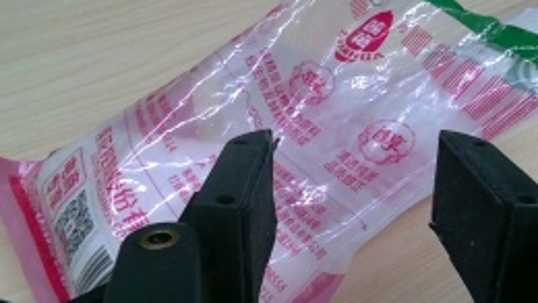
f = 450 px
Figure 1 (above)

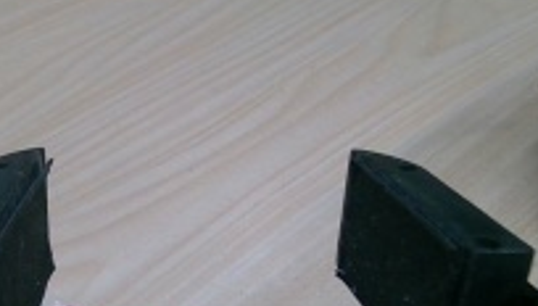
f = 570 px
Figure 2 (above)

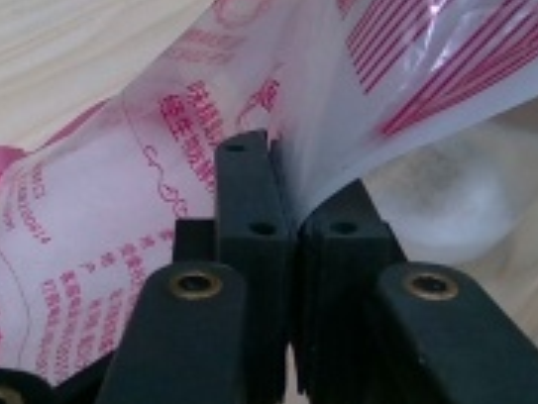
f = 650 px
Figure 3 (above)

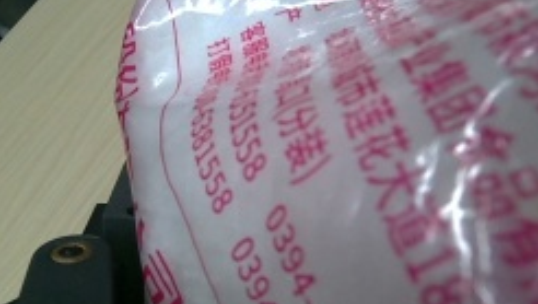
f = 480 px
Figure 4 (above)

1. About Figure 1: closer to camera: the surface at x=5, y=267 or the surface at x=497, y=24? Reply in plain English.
Between the surface at x=5, y=267 and the surface at x=497, y=24, the lens is nearest to the surface at x=497, y=24.
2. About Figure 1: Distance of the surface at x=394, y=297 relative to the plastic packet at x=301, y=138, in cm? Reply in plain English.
A straight line from the plastic packet at x=301, y=138 to the surface at x=394, y=297 would be 7.4 centimeters long.
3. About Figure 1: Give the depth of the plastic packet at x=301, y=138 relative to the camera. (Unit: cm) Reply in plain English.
The image puts the plastic packet at x=301, y=138 at a depth of 16.9 centimeters.
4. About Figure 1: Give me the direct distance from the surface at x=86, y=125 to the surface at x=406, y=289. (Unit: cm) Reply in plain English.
Straight-line distance, the surface at x=86, y=125 to the surface at x=406, y=289: 18.8 centimeters.
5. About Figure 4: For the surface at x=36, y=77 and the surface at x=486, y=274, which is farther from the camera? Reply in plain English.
Of the surface at x=36, y=77 and the surface at x=486, y=274, the one sitting further away is the surface at x=36, y=77.
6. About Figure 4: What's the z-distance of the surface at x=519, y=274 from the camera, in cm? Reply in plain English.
Measured from the camera, the surface at x=519, y=274 is 4.5 centimeters away.
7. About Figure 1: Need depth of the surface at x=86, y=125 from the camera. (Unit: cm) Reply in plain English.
The surface at x=86, y=125 is at a depth of 25.6 centimeters.
